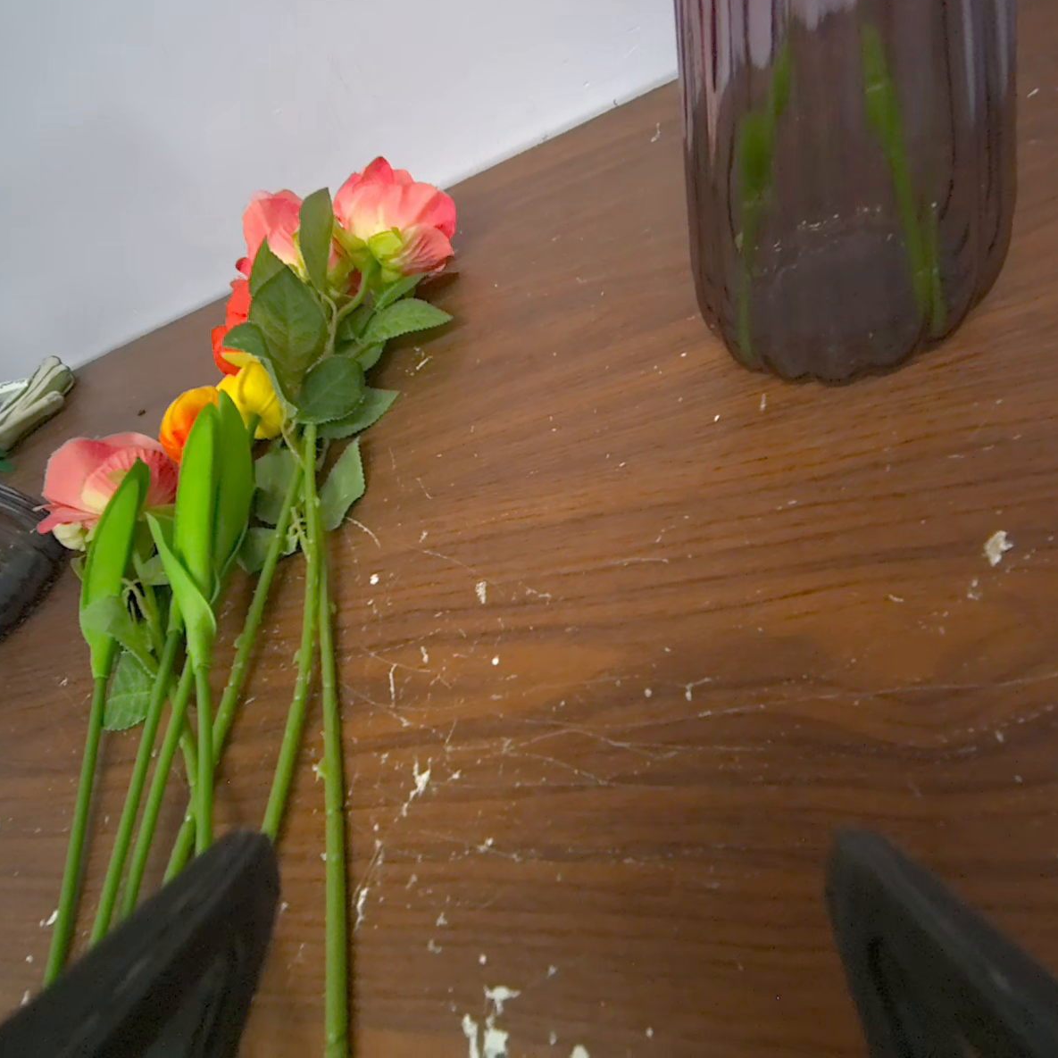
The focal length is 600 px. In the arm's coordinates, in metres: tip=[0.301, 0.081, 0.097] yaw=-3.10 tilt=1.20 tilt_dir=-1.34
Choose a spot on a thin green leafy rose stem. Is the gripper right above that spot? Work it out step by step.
Thin green leafy rose stem: at (95, 717)
Where the gripper would land: (662, 940)
Error right in the picture ≈ -0.261 m
Error up in the picture ≈ 0.095 m
Picture right, in the arm's axes = (cos(yaw), sin(yaw)) = (cos(-3.10), sin(-3.10)) = (-0.999, -0.042)
Picture up, in the arm's axes = (-sin(yaw), cos(yaw)) = (0.042, -0.999)
Move = error right * picture right + error up * picture up = -0.261 * (-0.999, -0.042) + 0.095 * (0.042, -0.999) = (0.265, -0.084) m
New position = tip + move = (0.301, 0.081) + (0.265, -0.084) = (0.566, -0.003) m
Length of the move = sqrt(0.265^2 + (-0.084)^2) = 0.278 m
Lined up (within 0.02 m)? 0.278 >= 0.02, so no
